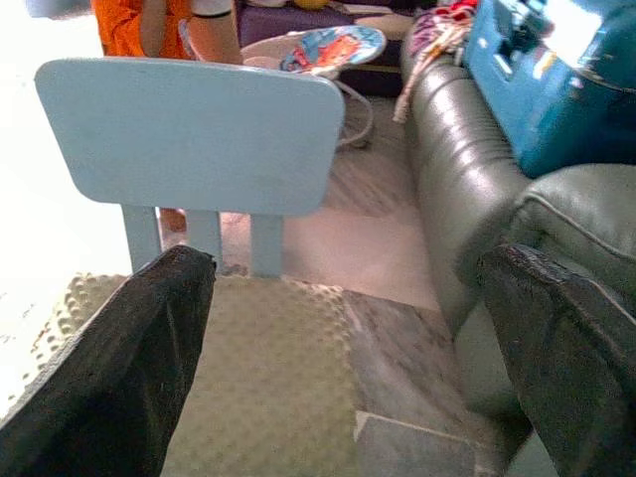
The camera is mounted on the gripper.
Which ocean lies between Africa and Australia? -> The Indian Ocean lies between Africa and Australia.
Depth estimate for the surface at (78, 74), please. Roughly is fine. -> Its depth is about 48 centimeters.
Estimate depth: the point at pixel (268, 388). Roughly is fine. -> Close to 52 centimeters.
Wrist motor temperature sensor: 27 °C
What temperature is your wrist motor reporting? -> My wrist motor is reporting 27 °C.
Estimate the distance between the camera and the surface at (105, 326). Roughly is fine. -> Estimated at 6 centimeters.
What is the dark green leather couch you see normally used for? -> Sitting
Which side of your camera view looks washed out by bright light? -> The left side
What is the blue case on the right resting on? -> The dark green couch
